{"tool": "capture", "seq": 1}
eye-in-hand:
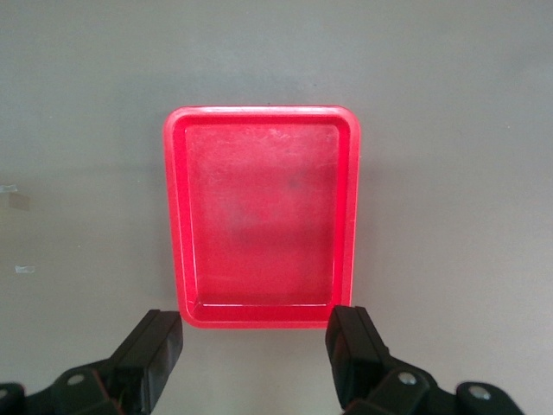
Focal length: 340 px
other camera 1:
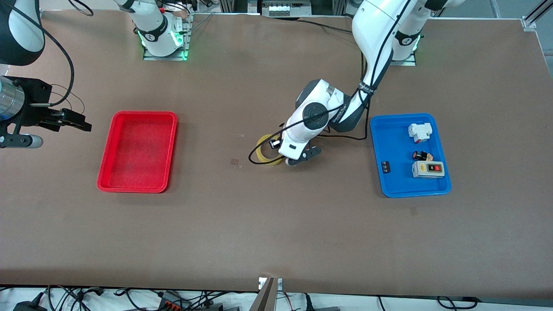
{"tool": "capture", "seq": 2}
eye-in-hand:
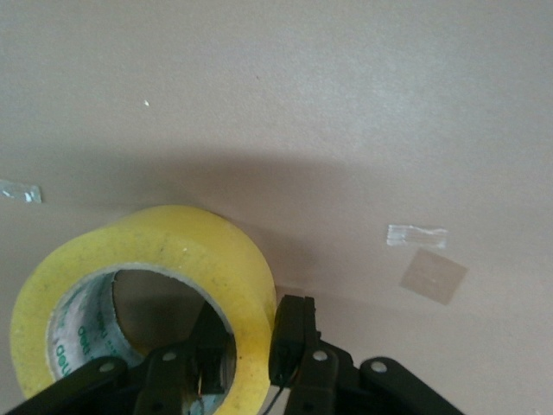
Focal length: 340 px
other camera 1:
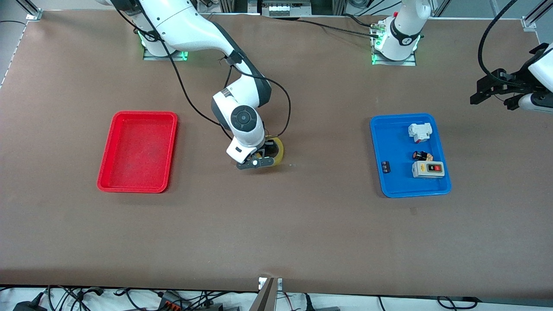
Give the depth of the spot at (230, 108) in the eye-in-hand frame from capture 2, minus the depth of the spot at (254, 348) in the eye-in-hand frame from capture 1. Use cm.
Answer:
-40.1 centimeters
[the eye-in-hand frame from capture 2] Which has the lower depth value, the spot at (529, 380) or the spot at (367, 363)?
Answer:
the spot at (367, 363)
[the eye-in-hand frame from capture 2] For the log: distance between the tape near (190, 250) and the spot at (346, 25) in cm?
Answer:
12.3 centimeters
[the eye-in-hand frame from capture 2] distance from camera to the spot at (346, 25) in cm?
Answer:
15.4 centimeters
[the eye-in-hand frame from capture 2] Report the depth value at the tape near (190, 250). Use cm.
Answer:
11.9 centimeters
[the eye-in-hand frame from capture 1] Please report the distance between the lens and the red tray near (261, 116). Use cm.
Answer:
45.0 centimeters
